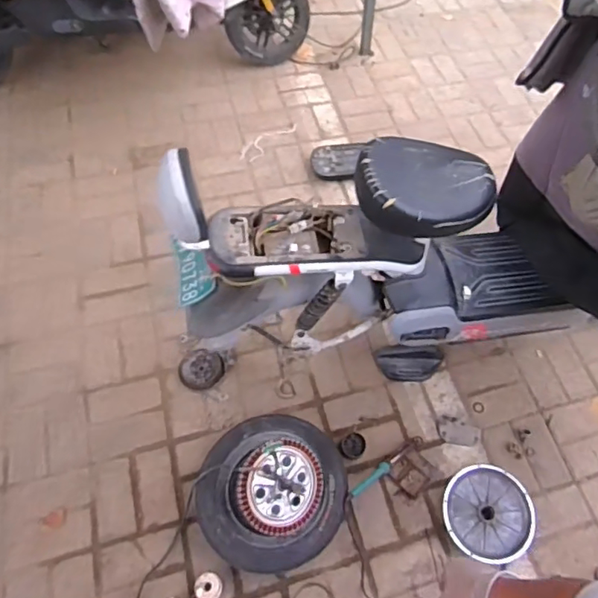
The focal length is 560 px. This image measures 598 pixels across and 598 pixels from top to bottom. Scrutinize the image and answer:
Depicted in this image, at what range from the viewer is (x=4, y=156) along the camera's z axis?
1907 mm

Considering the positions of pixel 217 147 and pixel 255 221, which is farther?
pixel 217 147

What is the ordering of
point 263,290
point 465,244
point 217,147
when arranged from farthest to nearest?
point 217,147
point 465,244
point 263,290

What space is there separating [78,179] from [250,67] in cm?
79.4

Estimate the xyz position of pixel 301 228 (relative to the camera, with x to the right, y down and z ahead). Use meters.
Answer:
(0.013, -0.146, 1.111)

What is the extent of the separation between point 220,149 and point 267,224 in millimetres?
928

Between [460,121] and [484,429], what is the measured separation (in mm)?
1147

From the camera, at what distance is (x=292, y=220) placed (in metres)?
1.108

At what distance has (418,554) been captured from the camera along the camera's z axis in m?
1.330

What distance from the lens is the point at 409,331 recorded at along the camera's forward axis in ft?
4.218

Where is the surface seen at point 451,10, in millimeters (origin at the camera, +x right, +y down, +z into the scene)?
(676, -1267, 2307)

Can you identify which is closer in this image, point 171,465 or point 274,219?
point 274,219

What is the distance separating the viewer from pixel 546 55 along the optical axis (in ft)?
3.727

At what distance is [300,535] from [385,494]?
0.244m

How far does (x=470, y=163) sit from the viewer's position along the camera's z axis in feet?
3.411

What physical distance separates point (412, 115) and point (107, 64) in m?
1.192

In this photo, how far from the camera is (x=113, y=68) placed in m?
2.160

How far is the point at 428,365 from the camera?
152.4 cm

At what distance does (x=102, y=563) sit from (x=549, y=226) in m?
1.321

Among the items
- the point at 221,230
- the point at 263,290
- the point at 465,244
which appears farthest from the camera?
the point at 465,244

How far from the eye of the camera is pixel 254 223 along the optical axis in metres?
1.129

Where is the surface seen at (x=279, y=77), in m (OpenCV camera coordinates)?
(-0.062, -0.861, 2.107)
